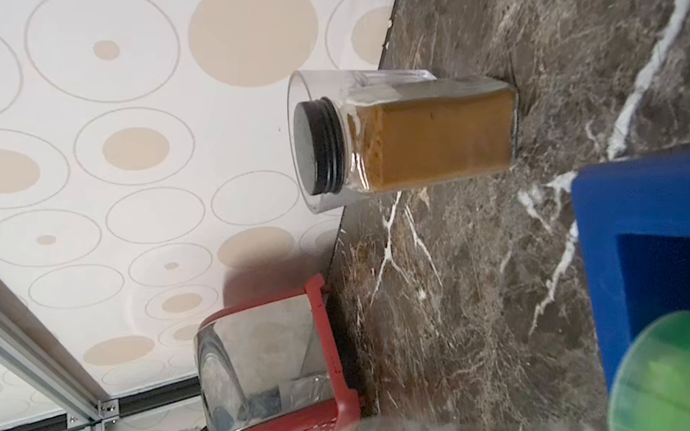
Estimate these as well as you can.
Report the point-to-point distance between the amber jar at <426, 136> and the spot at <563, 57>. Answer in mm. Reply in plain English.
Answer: The Euclidean distance from the amber jar at <426, 136> to the spot at <563, 57> measures 65 millimeters.
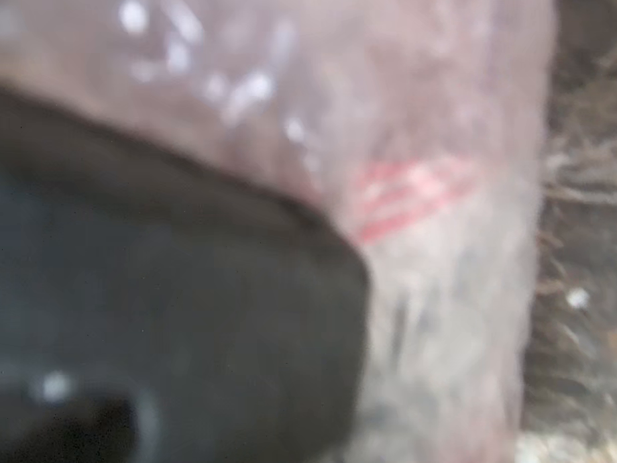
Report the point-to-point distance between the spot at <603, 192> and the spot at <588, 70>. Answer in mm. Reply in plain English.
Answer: The Euclidean distance from the spot at <603, 192> to the spot at <588, 70> measures 23 millimeters.
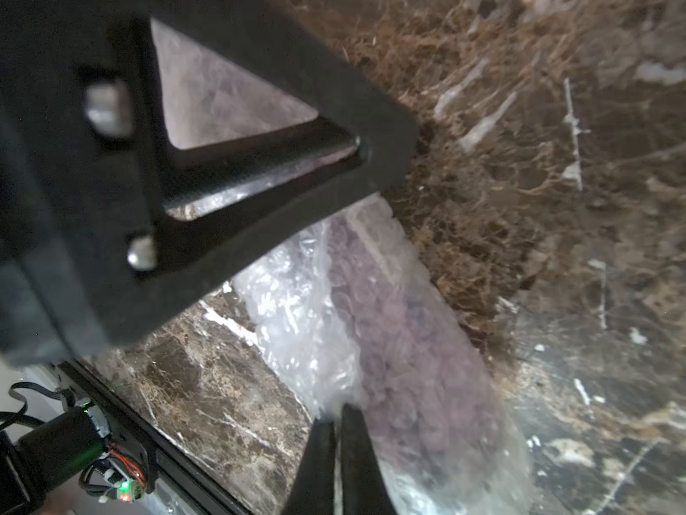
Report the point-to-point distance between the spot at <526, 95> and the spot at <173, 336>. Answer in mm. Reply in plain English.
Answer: The Euclidean distance from the spot at <526, 95> to the spot at <173, 336> measures 277 millimeters.
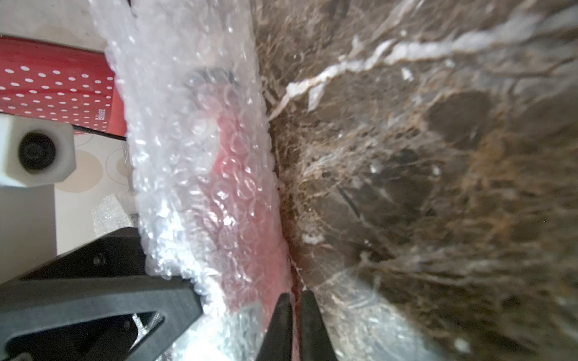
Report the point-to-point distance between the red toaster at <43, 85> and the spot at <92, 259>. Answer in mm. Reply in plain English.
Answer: The Euclidean distance from the red toaster at <43, 85> to the spot at <92, 259> measures 270 millimeters.
